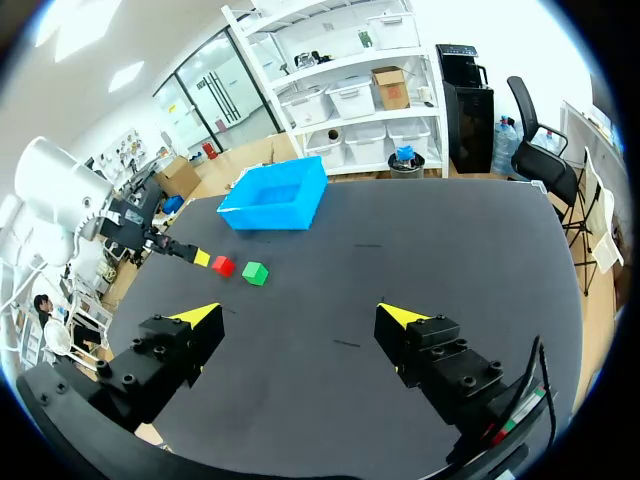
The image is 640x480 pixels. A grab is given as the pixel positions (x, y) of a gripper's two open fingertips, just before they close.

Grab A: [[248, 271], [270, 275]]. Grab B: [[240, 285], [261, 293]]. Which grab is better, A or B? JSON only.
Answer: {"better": "A", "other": "slips"}

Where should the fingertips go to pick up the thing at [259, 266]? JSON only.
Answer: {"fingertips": [[245, 294], [261, 258]]}

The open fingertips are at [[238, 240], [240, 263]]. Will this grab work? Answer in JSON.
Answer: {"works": false, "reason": "misses"}

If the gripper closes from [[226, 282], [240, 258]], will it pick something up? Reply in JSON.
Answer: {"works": false, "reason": "misses"}

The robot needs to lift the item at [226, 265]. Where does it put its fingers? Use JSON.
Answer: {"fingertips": [[216, 281], [235, 255]]}

